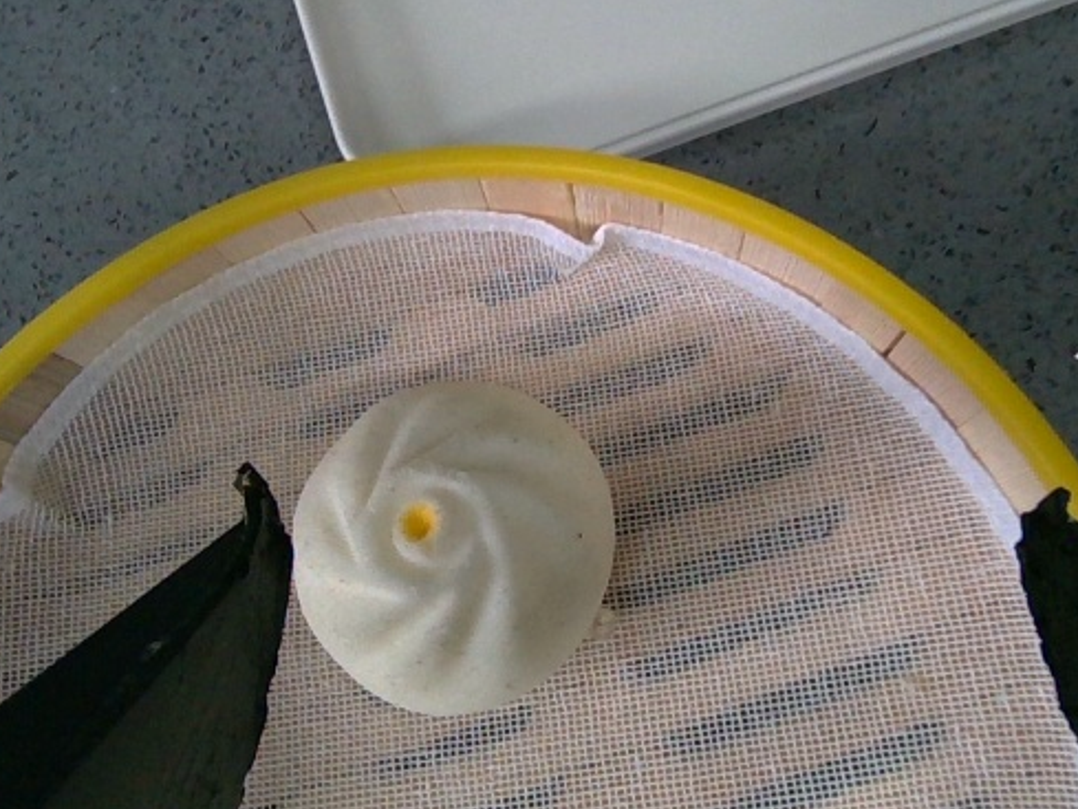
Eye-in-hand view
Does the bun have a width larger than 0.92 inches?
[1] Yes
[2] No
[1] Yes
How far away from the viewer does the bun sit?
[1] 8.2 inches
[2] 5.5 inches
[2] 5.5 inches
